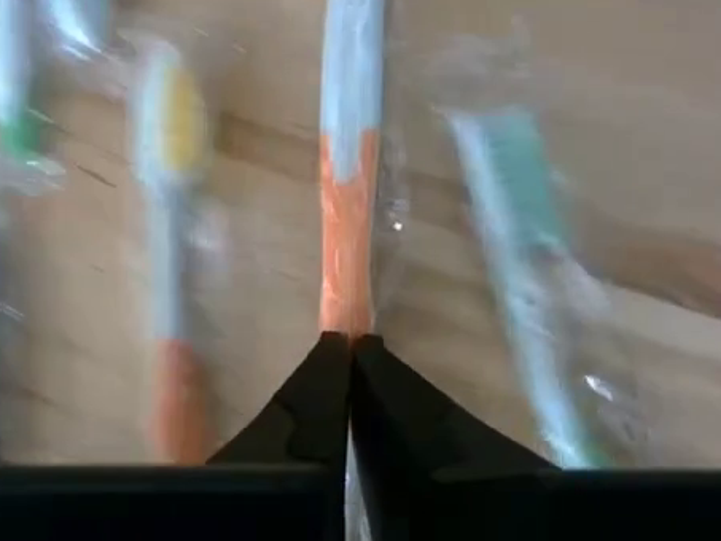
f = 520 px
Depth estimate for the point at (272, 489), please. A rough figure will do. 3 cm
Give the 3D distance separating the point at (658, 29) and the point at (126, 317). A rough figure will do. 14 cm
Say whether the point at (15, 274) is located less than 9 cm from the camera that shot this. No
